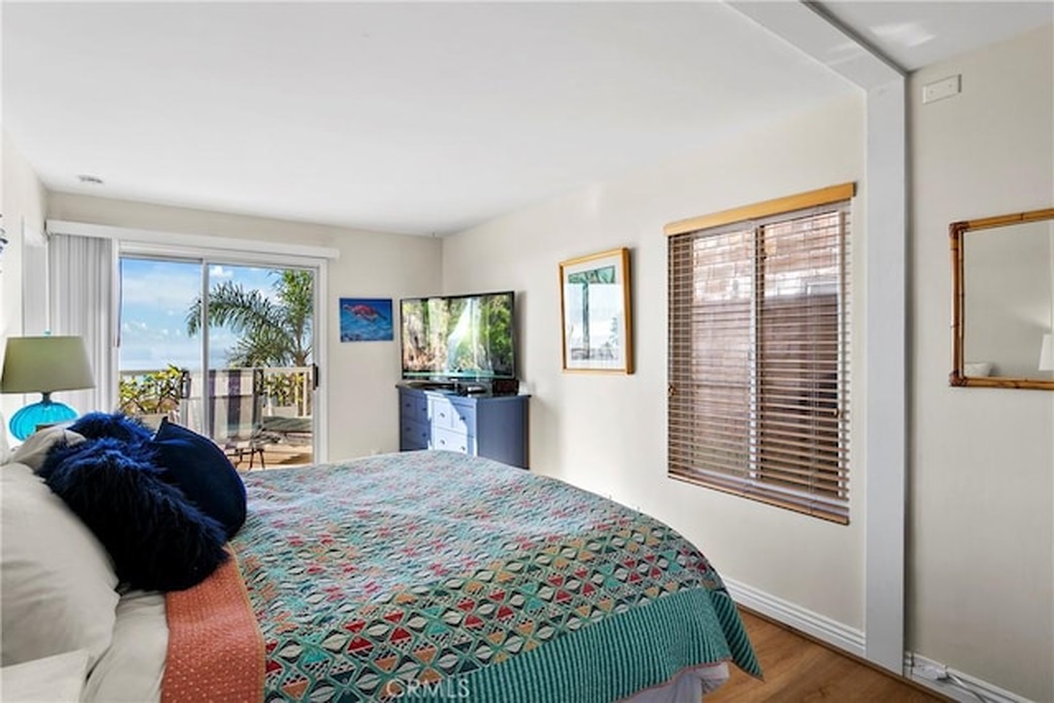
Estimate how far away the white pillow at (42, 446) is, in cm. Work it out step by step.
Edge pixels: (11, 462), (65, 426)
Physical size ~ 17.8 cm
Size in the image = sqrt((65 - 11)**2 + (462 - 426)**2) = 65 px
Focal length ~ 530 px
Distance from the camera = focal length * physical size / size in the image = 530 * 17.8 / 65 = 145.1 cm
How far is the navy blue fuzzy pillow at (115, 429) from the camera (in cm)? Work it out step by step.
Edge pixels: (67, 427), (153, 433)
Physical size ~ 26.9 cm
Size in the image = sqrt((153 - 67)**2 + (433 - 427)**2) = 86 px
Distance from the camera = focal length * physical size / size in the image = 530 * 26.9 / 86 = 165.8 cm
